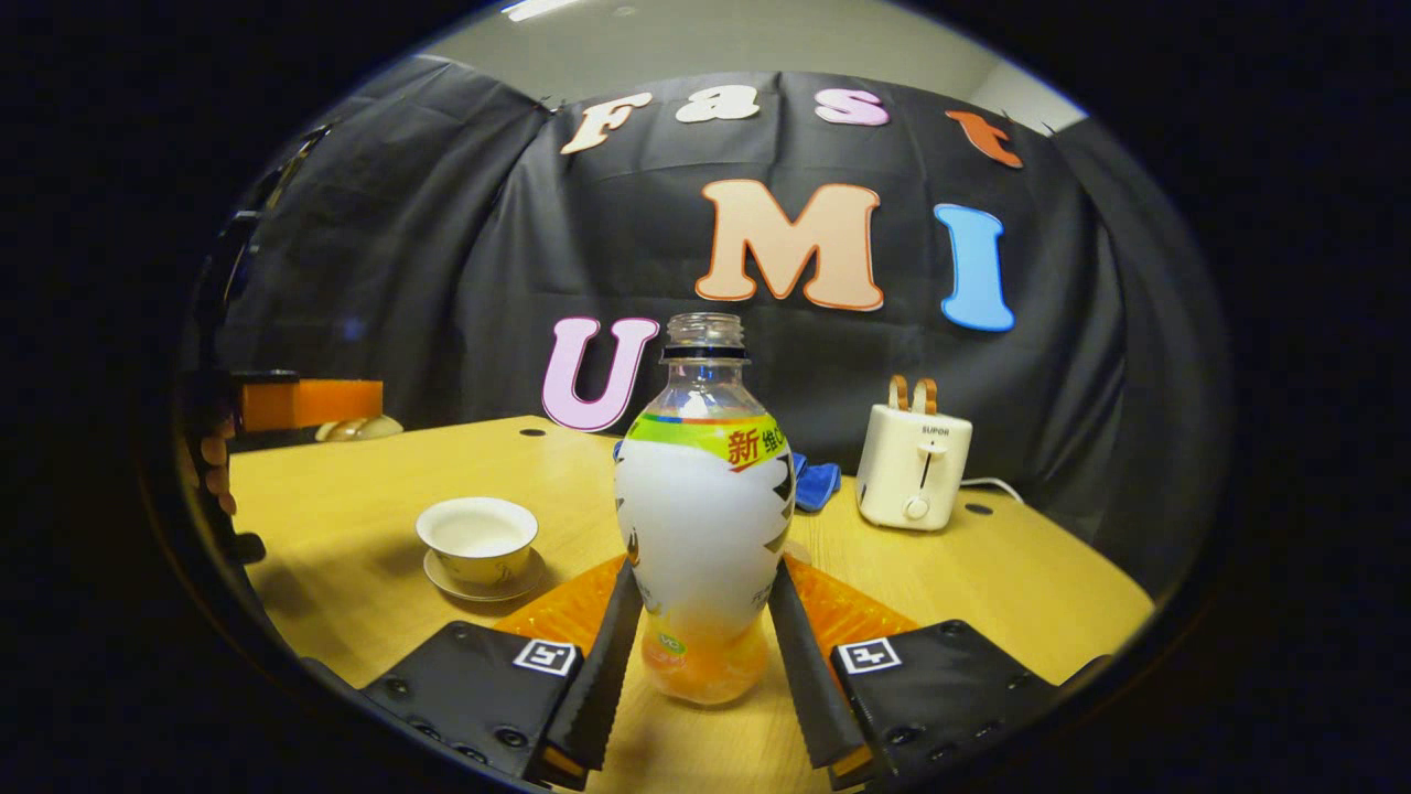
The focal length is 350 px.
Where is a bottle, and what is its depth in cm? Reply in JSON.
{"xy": [702, 459], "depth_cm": 9.3}
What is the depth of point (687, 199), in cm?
67.7
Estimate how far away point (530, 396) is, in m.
0.819
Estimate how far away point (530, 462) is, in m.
0.529
